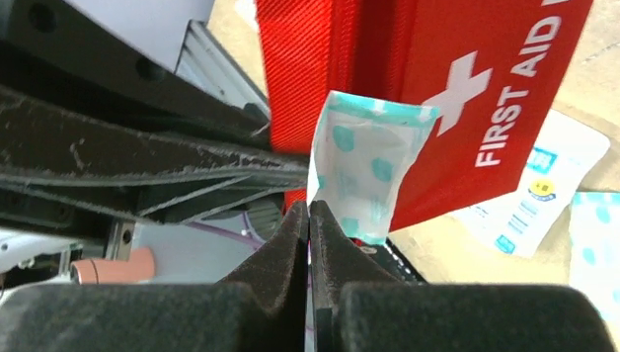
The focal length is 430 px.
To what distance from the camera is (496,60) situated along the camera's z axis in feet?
0.497

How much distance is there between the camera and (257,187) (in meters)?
0.176

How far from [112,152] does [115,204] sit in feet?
0.113

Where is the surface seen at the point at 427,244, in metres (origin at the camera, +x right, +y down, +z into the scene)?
(0.107, 0.062, 0.389)

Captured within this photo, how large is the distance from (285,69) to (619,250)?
0.895 feet

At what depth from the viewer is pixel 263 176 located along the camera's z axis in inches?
6.36

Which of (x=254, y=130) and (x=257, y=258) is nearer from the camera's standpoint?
(x=257, y=258)

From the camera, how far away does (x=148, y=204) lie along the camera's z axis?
0.163 metres

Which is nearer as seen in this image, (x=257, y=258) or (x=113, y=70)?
(x=257, y=258)

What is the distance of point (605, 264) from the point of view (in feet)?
0.930

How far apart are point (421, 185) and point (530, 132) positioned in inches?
2.51

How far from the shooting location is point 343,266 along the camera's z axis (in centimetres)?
8.8

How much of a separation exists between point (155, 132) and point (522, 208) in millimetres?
263

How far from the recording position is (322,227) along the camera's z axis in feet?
0.373

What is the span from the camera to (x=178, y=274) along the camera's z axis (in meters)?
0.765

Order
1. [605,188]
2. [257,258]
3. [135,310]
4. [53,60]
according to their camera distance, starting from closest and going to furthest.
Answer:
[135,310] < [257,258] < [53,60] < [605,188]

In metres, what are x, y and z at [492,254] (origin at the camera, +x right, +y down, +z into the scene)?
(0.147, 0.063, 0.345)

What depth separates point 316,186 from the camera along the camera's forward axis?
0.471 ft

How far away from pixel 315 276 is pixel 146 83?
0.289 ft

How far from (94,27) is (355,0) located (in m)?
0.078

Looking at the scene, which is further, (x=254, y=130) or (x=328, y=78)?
(x=254, y=130)

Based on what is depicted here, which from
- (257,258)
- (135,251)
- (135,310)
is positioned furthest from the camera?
(135,251)

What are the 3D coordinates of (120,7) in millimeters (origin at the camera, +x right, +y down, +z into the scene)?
(-253, -225, 566)
